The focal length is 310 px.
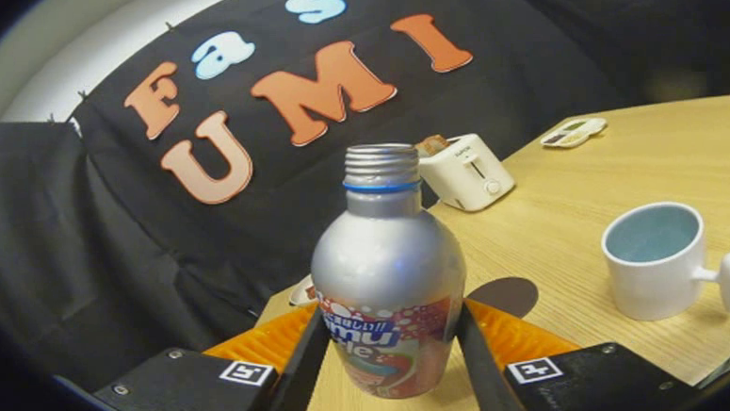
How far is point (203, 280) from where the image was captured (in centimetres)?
79.1

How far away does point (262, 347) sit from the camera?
0.312 feet

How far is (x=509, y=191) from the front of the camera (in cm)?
47.2

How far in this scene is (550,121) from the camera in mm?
726

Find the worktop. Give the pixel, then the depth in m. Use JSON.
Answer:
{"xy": [620, 156], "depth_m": 0.320}

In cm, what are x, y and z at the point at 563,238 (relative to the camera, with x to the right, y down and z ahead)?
(20.9, 4.1, 27.7)

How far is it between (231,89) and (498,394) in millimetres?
839

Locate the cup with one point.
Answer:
(657, 259)

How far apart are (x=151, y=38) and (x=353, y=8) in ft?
2.133

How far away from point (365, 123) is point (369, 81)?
12.4 centimetres

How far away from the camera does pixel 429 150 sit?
1.787 ft

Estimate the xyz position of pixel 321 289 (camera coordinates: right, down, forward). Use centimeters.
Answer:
(-1.6, 3.5, 10.9)

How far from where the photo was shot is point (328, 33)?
0.667 m

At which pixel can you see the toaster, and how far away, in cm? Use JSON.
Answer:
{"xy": [467, 172], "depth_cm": 48.5}

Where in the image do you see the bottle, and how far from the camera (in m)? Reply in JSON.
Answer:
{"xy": [388, 288], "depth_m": 0.094}

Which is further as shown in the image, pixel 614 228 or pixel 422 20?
pixel 422 20

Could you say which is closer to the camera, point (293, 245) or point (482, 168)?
point (482, 168)

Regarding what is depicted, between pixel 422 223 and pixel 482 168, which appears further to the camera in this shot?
pixel 482 168

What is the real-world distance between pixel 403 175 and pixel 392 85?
2.283 feet

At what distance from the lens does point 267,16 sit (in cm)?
65.0

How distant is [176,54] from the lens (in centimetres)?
65.0
